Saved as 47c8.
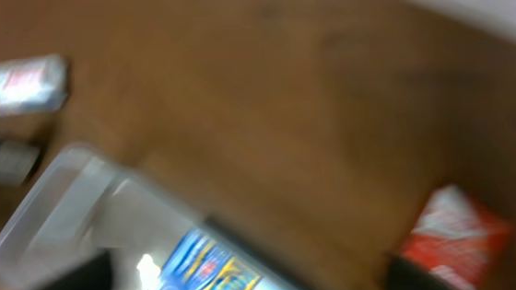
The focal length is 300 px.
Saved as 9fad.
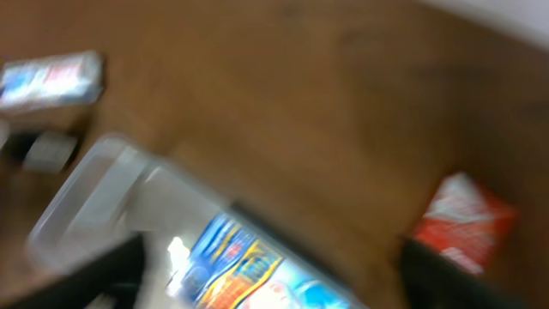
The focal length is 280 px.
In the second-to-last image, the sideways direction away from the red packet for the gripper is left.
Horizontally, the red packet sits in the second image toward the right.
